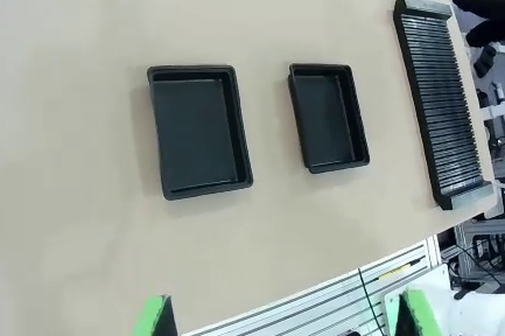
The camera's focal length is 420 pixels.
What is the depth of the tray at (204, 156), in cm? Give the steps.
Real span ~ 12.8 cm
Edge pixels: (157, 134), (242, 122)
Span in pixels = sqrt((242 - 157)**2 + (134 - 122)**2) = 86 px
Distance = focal length * real span / span in pixels = 420 * 12.8 / 86 = 62.5 cm
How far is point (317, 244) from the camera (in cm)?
71.3
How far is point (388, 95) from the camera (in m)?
0.848
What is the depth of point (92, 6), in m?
0.550
